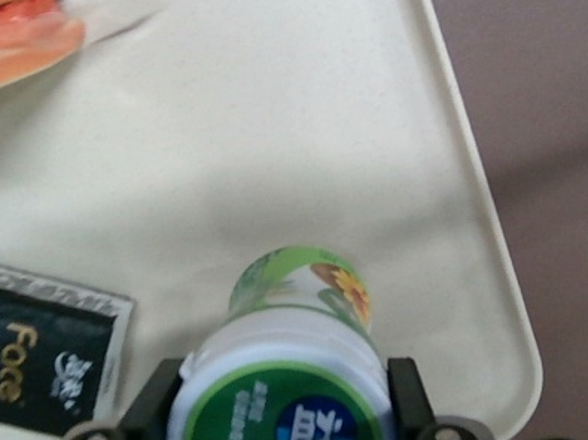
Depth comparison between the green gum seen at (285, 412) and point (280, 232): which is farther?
point (280, 232)
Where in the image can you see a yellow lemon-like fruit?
no yellow lemon-like fruit visible
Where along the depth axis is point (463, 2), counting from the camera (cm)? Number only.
20.8
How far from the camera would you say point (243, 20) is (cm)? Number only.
21.3
